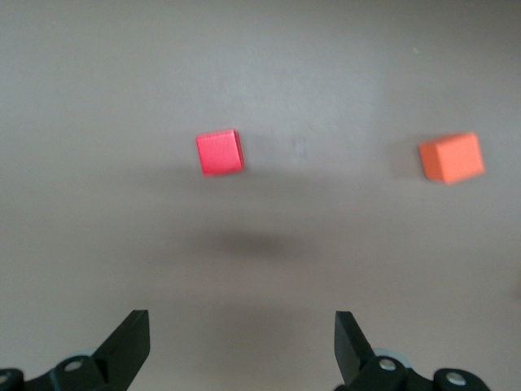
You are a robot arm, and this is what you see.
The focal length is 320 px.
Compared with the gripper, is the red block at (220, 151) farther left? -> Yes.
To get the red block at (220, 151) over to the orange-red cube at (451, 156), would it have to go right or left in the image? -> right
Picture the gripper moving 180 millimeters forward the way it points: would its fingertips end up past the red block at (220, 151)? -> No.
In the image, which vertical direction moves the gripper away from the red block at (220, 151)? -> down
